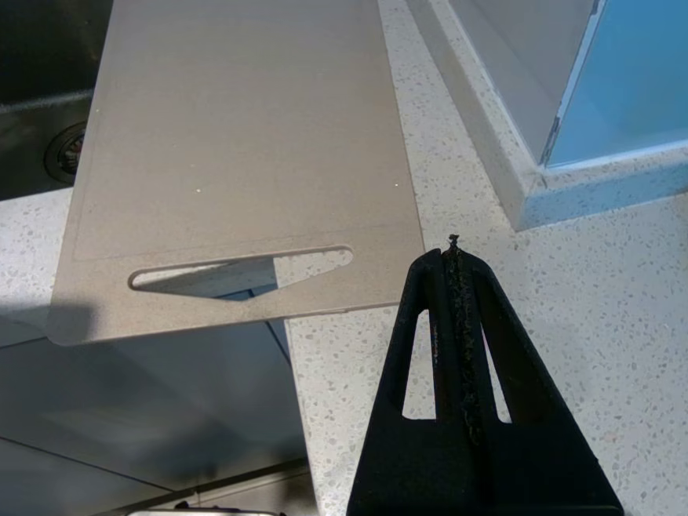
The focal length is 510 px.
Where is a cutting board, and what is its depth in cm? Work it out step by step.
Location: (242, 156)
Edge pixels: (78, 172), (409, 172)
Size in the image = 409 - 78 = 331 px
Actual size: about 25.8 cm
Distance from the camera = focal length * actual size / size in the image = 510 * 25.8 / 331 = 39.8 cm
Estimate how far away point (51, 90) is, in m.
0.699
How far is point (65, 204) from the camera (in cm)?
38.0
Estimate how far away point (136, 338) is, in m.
0.338
